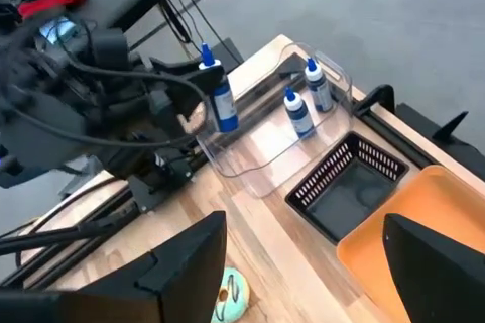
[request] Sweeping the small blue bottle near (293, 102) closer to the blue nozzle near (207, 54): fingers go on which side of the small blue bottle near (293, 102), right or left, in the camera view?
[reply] right
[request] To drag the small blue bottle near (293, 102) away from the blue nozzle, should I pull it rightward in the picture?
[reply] yes
